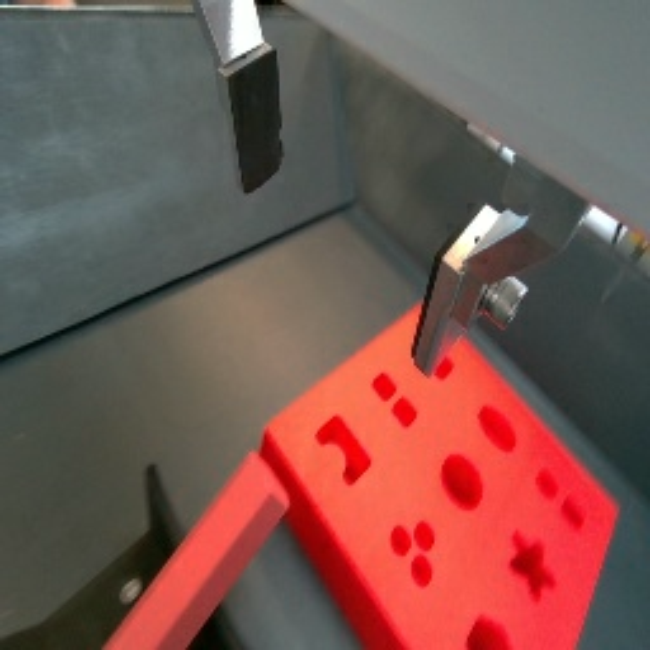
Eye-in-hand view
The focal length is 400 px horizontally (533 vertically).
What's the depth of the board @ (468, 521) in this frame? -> Measured from the camera, the board @ (468, 521) is 31cm away.
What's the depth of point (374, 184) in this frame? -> Measured from the camera, point (374, 184) is 58cm away.
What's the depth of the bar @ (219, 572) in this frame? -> Measured from the camera, the bar @ (219, 572) is 20cm away.
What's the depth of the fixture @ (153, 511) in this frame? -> Measured from the camera, the fixture @ (153, 511) is 25cm away.
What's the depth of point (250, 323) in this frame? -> Measured from the camera, point (250, 323) is 42cm away.
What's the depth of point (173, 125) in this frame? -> Measured from the camera, point (173, 125) is 42cm away.
